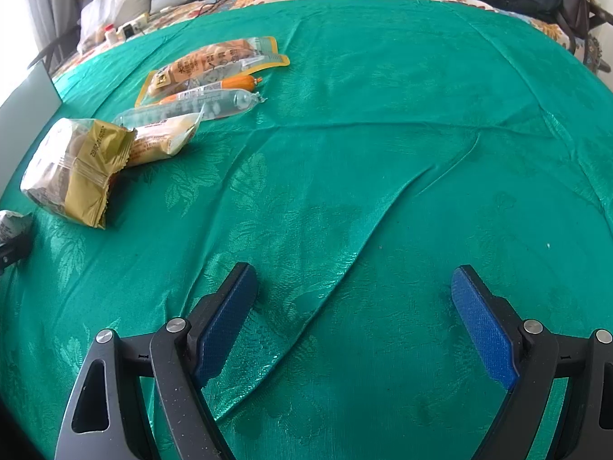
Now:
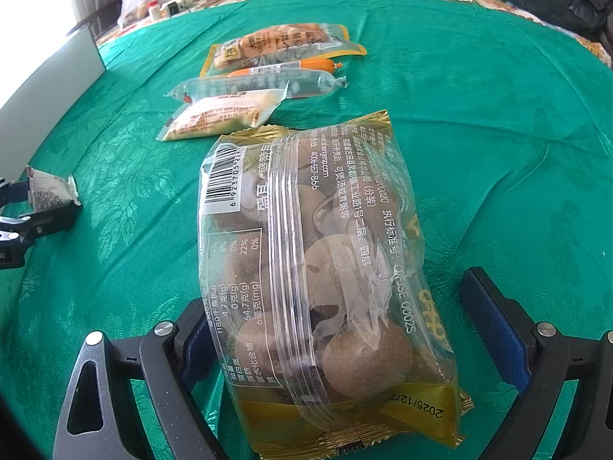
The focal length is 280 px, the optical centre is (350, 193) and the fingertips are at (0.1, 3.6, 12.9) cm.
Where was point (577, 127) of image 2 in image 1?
[517, 110]
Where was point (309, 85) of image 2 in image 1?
[228, 105]
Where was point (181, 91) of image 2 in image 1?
[119, 122]
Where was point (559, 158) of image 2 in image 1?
[493, 146]
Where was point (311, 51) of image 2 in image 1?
[234, 69]
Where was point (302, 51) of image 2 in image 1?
[226, 70]
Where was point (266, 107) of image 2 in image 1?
[179, 133]
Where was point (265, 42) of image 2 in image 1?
[193, 65]
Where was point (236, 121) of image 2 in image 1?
[157, 149]
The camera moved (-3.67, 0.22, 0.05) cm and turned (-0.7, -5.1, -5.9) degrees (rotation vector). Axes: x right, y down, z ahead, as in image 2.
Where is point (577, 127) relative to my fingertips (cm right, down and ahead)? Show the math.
Same point in image 1: (517, 110)
Lens distortion: too large to triangulate
Depth by eye ≈ 18.1 cm
Right of the camera ≈ 19.9 cm
Down from the camera ≈ -5.8 cm
From the fingertips = (right, down, depth) - fingertips = (19.9, -5.8, 18.1) - (0.1, 3.6, 12.9) = (19.8, -9.4, 5.2) cm
Between the fingers? no
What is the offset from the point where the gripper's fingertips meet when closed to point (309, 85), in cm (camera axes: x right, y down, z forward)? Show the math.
Same point in image 1: (228, 105)
Lens distortion: too large to triangulate
Depth by eye ≈ 18.9 cm
Right of the camera ≈ -3.0 cm
Down from the camera ≈ -7.7 cm
From the fingertips = (right, down, depth) - fingertips = (-3.0, -7.7, 18.9) - (0.1, 3.6, 12.9) = (-3.1, -11.3, 6.0) cm
Between the fingers? no
